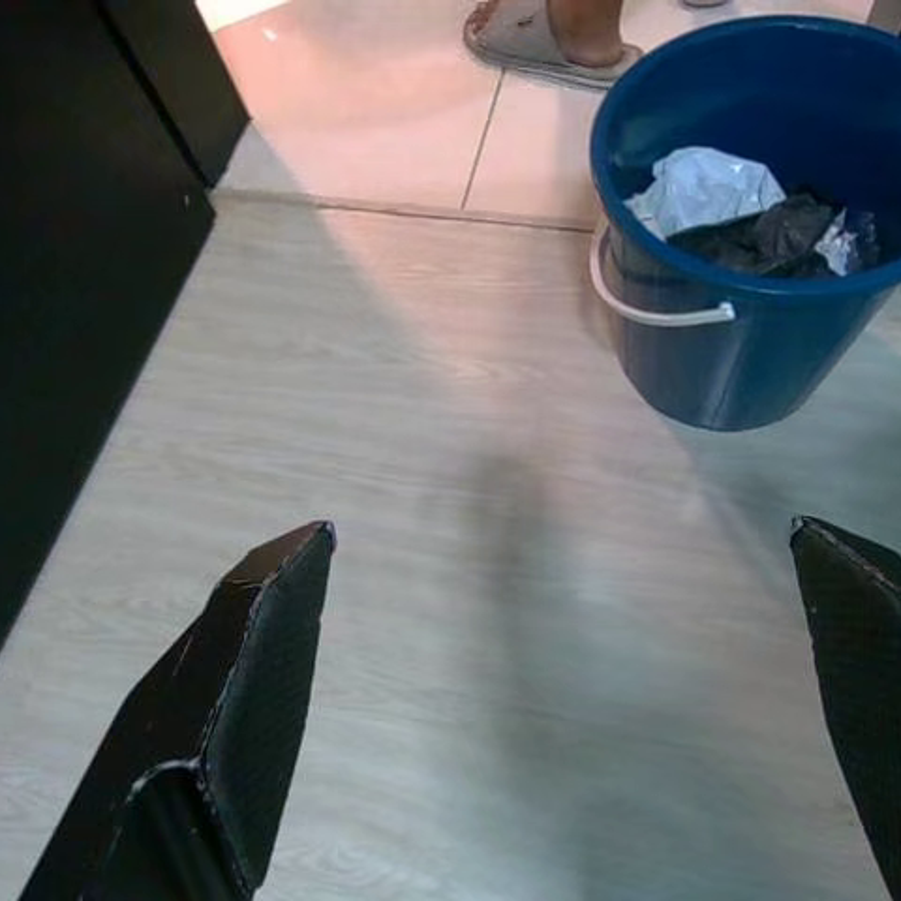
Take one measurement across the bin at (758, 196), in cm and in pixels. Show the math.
True size: about 27.4 cm
Endpoints: (630, 72), (876, 309)
Apparent size = sqrt((876 - 630)^2 + (309 - 72)^2) = 342 px
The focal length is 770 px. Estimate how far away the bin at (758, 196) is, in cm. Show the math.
Depth = focal length * true size / apparent size = 770 * 27.4 / 342 = 61.7 cm
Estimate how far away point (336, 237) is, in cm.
93.3
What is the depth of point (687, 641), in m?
0.683
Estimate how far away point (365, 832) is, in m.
0.635
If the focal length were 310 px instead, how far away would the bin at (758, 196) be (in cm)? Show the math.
Depth = focal length * true size / apparent size = 310 * 27.4 / 342 = 24.8 cm
